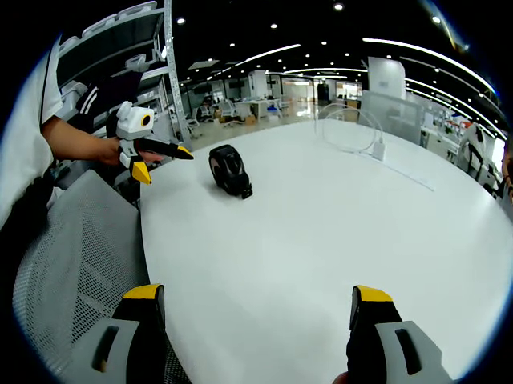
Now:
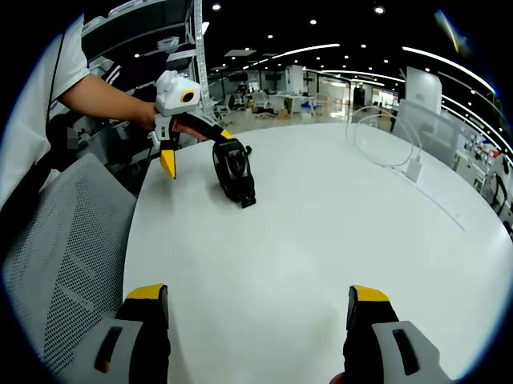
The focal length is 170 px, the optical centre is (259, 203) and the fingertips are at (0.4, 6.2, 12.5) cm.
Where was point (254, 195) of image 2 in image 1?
[251, 187]
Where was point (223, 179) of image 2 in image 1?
[222, 179]
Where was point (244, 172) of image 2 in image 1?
[240, 170]
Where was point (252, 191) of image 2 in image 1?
[248, 185]
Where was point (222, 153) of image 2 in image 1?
[220, 156]
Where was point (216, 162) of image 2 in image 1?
[214, 165]
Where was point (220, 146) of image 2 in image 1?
[218, 151]
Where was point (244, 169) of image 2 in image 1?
[240, 167]
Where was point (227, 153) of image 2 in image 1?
[225, 156]
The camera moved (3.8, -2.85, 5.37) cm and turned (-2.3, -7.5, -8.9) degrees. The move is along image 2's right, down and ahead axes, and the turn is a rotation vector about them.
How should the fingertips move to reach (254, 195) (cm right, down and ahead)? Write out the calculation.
Same point in image 1: (251, 187)
Lens distortion: small
Without the rotation = (251, 187) rotated by (2.3, 7.5, 8.9) degrees = (276, 181)
Parallax in x = 276 − 254 = 22 px
Pixels from centre = 276 − 259 = 17 px
Depth = (focal length × move right − pixels from centre × move ahead) ÷ parallax = (170 × 3.8 − 17 × 5.37) ÷ 22 = (646 − 91.29) ÷ 22 = 554.71 ÷ 22 = 25.2 cm
Right of the camera = (x − centre x) × depth ÷ focal length = (254 − 259) × 25.2 ÷ 170 = -0.7 cm
Down from the camera = (y − centre y) × depth ÷ focal length = (195 − 203) × 25.2 ÷ 170 = -1.2 cm
From the fingertips = (right, down, depth) − fingertips = (-0.7, -1.2, 25.2) − (0.4, 6.2, 12.5) = (-1.1, -7.4, 12.7) cm
Would closing now pinch that exact spot? no
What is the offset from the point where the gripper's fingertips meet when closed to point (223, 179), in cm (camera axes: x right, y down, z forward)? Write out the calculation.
Same point in image 1: (222, 179)
Lens distortion: small
Without the rotation = (222, 179) rotated by (2.3, 7.5, 8.9) degrees = (249, 169)
Parallax in x = 249 − 223 = 26 px
Pixels from centre = 249 − 259 = -10 px
Depth = (focal length × move right − pixels from centre × move ahead) ÷ parallax = (170 × 3.8 − (-10) × 5.37) ÷ 26 = (646 − (-53.7)) ÷ 26 = 699.7 ÷ 26 = 26.9 cm
Right of the camera = (x − centre x) × depth ÷ focal length = (223 − 259) × 26.9 ÷ 170 = -5.7 cm
Down from the camera = (y − centre y) × depth ÷ focal length = (179 − 203) × 26.9 ÷ 170 = -3.8 cm
From the fingertips = (right, down, depth) − fingertips = (-5.7, -3.8, 26.9) − (0.4, 6.2, 12.5) = (-6.1, -10.0, 14.4) cm
Would closing now pinch that exact spot? no
